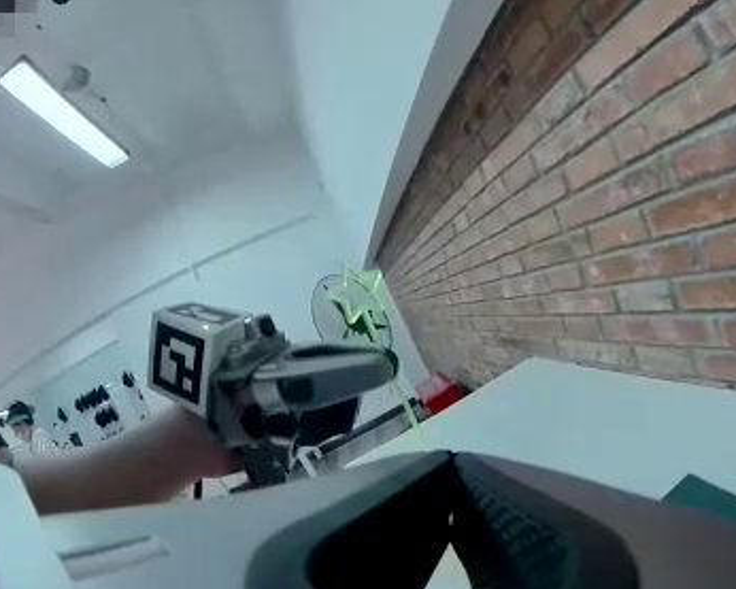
The picture puts pixel (237, 220) at a depth of 3.10m.
Pixel (211, 113) has a depth from the camera of 2.63m.
The camera is separated from pixel (164, 179) by 3.10m.
Between pixel (211, 215) and pixel (258, 479), the lens is nearest to pixel (258, 479).
